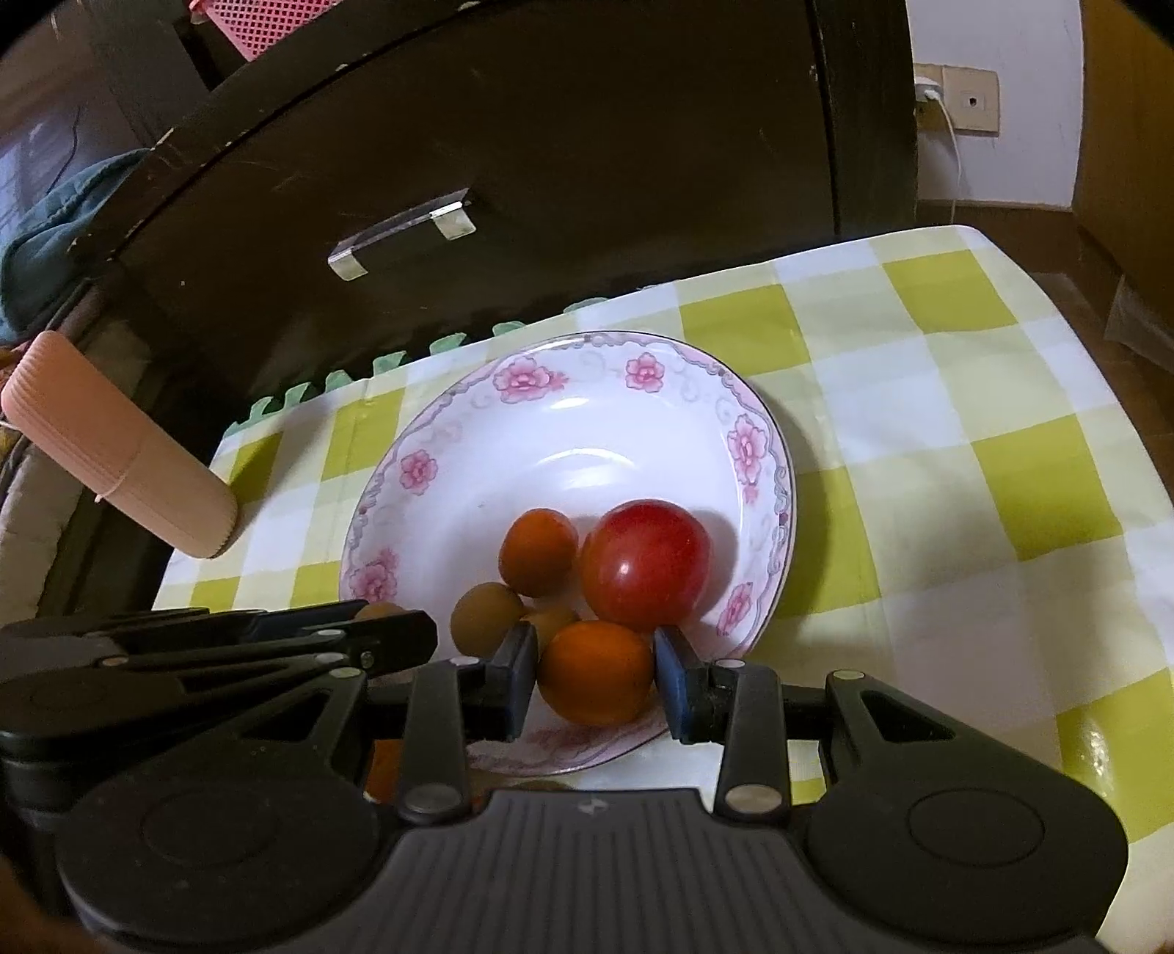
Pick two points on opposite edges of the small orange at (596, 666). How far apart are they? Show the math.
True size ≈ 2.7 cm
Edge pixels: (586, 724), (605, 622)
Size in the image = √((605 - 586)² + (724 - 622)²) = 104 px
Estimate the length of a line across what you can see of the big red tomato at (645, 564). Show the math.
True size ≈ 4.1 cm
Edge pixels: (584, 544), (705, 584)
Size in the image = √((705 - 584)² + (584 - 544)²) = 127 px
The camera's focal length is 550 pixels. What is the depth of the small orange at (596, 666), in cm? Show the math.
Distance = focal length · true size / size in the image = 550 · 2.7 / 104 = 14.3 cm
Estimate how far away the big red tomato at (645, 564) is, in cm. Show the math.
Distance = focal length · true size / size in the image = 550 · 4.1 / 127 = 17.8 cm
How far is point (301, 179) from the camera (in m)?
0.23
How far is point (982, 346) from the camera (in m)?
0.19
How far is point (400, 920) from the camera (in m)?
0.04
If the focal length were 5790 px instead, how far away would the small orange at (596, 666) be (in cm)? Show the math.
Distance = focal length · true size / size in the image = 5790 · 2.7 / 104 = 150.3 cm
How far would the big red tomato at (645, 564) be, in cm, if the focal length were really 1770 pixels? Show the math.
Distance = focal length · true size / size in the image = 1770 · 4.1 / 127 = 57.1 cm
